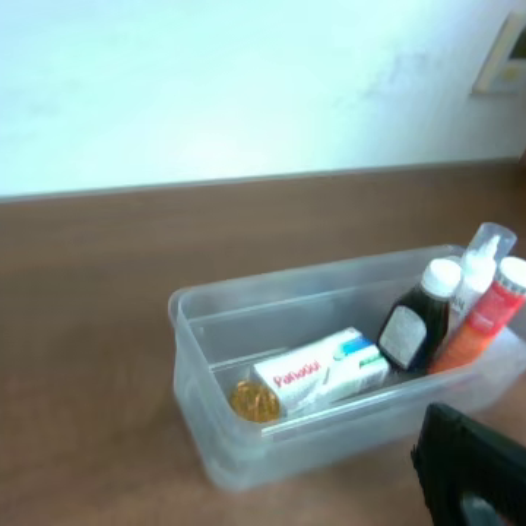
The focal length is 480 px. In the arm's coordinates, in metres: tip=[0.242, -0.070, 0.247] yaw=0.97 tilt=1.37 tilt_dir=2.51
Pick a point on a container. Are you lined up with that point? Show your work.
Container: pixel (244, 319)
Going straight down, the gripper lands: below the image
Offset right in the image ≈ 0.068 m
Offset up in the image ≈ 0.237 m
Image right, in the arm's axes = (cos(yaw), sin(yaw)) = (cos(0.97), sin(0.97)) = (0.565, 0.825)
Image up, in the arm's axes = (-sin(yaw), cos(yaw)) = (-0.825, 0.565)
Move = offset right · image right + offset up · image up = 0.068 · (0.565, 0.825) + 0.237 · (-0.825, 0.565) = (-0.157, 0.190) m
Goal = tip + move = (0.242, -0.070) + (-0.157, 0.190) = (0.085, 0.120) m
Distance to move = √((-0.157)² + 0.190²) = 0.246 m
Lined up (within 0.02 m)? 0.246 ≥ 0.02, so no
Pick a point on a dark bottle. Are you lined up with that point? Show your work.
Dark bottle: pixel (414, 329)
Going straight down, the gripper lands: below the image
Offset right in the image ≈ 0.235 m
Offset up in the image ≈ 0.260 m
Image right, in the arm's axes = (cos(yaw), sin(yaw)) = (cos(0.97), sin(0.97)) = (0.565, 0.825)
Image up, in the arm's axes = (-sin(yaw), cos(yaw)) = (-0.825, 0.565)
Move = offset right · image right + offset up · image up = 0.235 · (0.565, 0.825) + 0.260 · (-0.825, 0.565) = (-0.082, 0.341) m
Goal = tip + move = (0.242, -0.070) + (-0.082, 0.341) = (0.160, 0.271) m
Distance to move = √((-0.082)² + 0.341²) = 0.351 m
Lined up (within 0.02 m)? 0.351 ≥ 0.02, so no
